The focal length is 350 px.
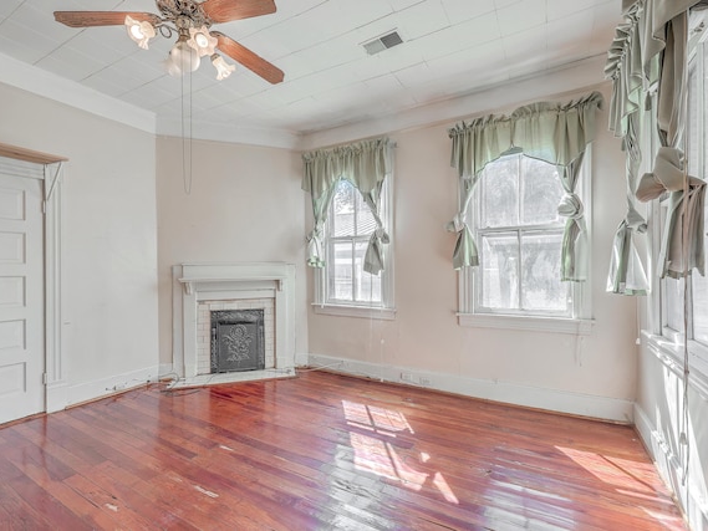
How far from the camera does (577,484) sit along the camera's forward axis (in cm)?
189

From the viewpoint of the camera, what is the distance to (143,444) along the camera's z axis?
2.49 metres

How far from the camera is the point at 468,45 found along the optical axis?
2.51m

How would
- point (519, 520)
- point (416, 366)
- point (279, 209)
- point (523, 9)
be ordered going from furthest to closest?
point (279, 209) > point (416, 366) > point (523, 9) > point (519, 520)

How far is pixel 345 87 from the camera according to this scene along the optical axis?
3.19m

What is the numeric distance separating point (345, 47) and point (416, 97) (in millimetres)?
967

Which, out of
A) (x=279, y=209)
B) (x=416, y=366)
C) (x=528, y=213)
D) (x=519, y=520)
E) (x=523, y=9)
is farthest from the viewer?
(x=279, y=209)

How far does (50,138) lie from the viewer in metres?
3.15

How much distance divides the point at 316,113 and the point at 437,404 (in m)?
3.12

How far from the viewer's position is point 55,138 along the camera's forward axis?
10.4ft

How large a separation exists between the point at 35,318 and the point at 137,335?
2.78ft

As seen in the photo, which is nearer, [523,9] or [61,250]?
[523,9]

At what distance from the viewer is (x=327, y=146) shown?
13.4ft

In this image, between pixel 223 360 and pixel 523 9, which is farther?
pixel 223 360

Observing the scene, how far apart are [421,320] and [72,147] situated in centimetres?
358

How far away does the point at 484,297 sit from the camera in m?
3.18

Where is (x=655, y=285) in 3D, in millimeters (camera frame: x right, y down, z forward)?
(1872, 124, 2091)

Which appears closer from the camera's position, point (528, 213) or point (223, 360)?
point (528, 213)

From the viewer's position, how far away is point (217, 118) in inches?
152

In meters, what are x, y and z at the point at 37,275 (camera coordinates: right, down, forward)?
(-2.63, 0.08, 3.06)

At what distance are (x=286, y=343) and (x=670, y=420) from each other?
3375 mm

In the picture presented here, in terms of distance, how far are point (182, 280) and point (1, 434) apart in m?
1.74

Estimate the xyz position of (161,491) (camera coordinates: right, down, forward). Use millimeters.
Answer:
(-1044, 1233, 1965)
